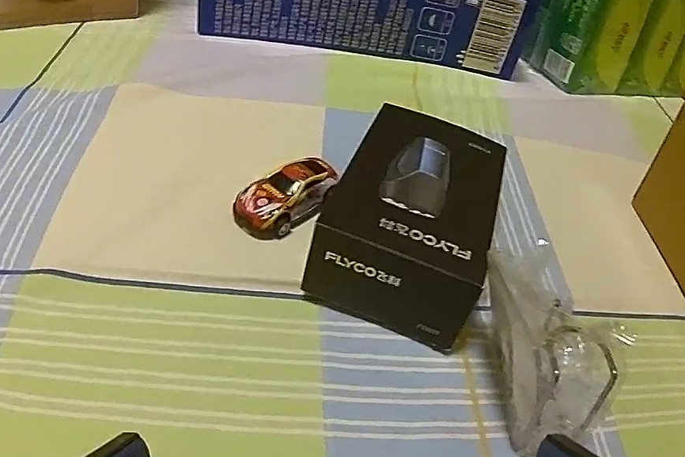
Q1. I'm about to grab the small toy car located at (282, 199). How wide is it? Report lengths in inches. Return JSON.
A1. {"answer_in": 1.2}

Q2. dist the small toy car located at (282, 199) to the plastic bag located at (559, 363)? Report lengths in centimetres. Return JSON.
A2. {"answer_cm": 16.3}

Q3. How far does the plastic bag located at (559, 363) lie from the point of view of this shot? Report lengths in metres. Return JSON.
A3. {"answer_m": 0.219}

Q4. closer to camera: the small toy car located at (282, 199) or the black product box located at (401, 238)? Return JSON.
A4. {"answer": "black product box"}

